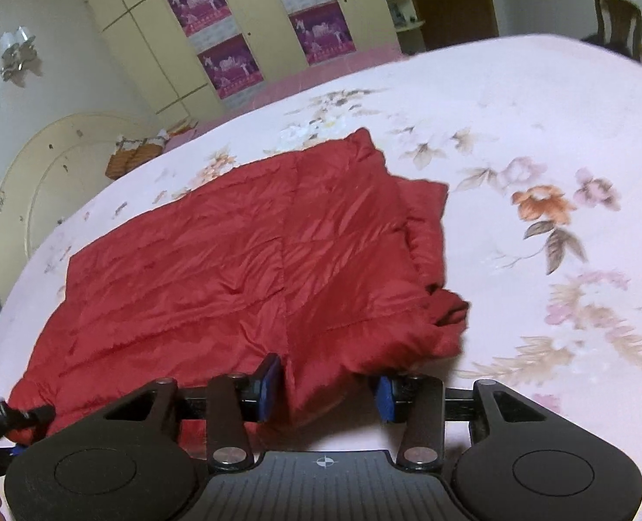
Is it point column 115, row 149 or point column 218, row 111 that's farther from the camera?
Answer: point column 218, row 111
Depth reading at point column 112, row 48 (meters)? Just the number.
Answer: 1.76
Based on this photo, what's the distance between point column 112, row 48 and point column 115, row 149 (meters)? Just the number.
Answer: 1.02
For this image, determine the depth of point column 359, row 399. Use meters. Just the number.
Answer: 0.17
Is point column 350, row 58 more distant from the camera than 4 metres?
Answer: No.
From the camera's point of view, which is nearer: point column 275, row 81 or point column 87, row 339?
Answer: point column 87, row 339
